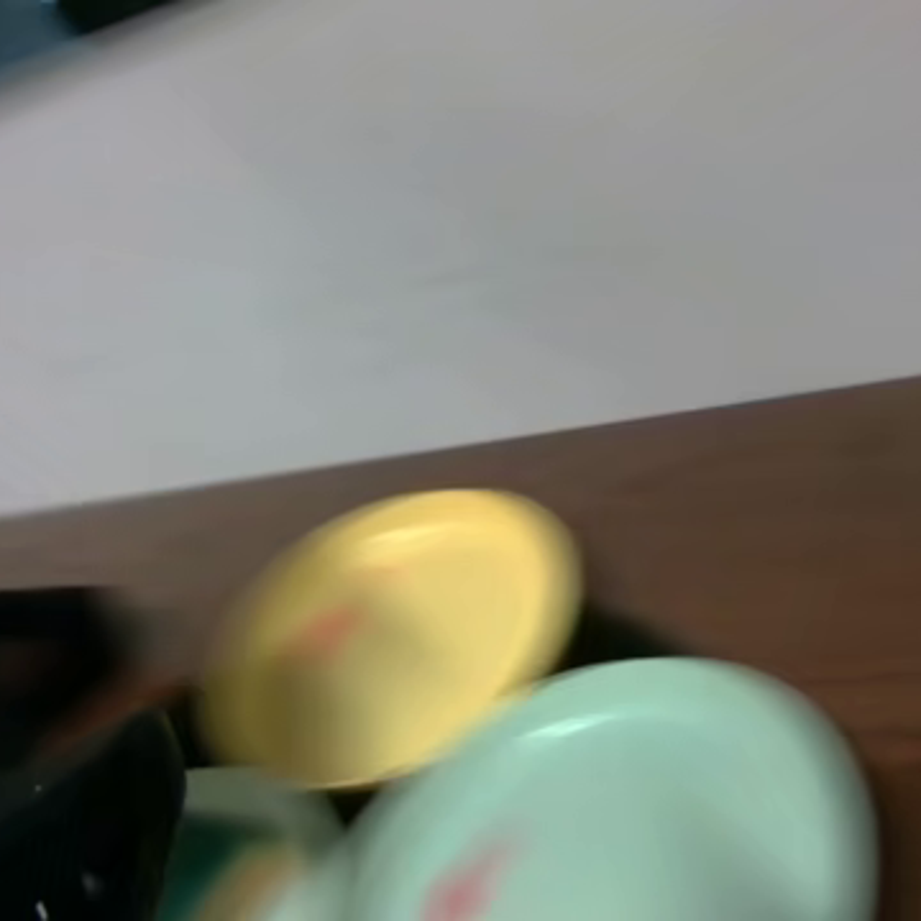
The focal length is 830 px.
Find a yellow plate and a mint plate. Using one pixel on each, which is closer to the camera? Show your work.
Yellow plate: at (395, 628), depth: about 43.5 cm
Mint plate: at (635, 784), depth: about 30.9 cm
Compare the depths: 30.9 < 43.5
Closer: mint plate
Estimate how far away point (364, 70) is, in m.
0.56
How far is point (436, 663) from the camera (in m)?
0.41
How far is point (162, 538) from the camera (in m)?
0.69
